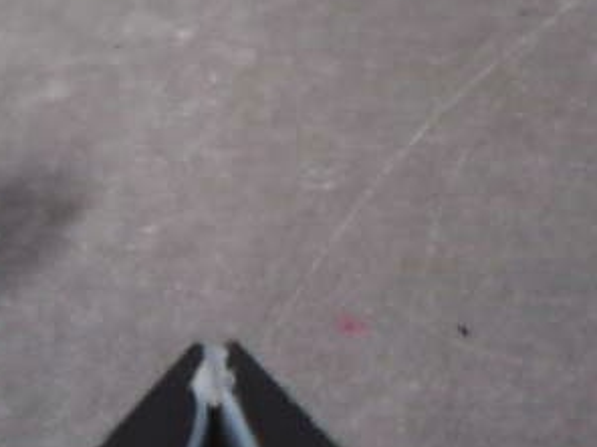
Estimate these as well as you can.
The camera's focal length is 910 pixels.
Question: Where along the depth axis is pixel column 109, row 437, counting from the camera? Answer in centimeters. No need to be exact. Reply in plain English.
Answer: Pixel column 109, row 437 sits 10 cm from the camera.

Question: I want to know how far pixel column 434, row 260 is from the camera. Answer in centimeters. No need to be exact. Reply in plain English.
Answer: The range from the camera to pixel column 434, row 260 is 33 cm.

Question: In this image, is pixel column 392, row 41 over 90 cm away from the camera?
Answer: Nope.

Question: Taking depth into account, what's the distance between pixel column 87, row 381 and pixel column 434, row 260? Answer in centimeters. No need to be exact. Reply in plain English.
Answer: A string stretched from pixel column 87, row 381 to pixel column 434, row 260 would measure 13 cm.

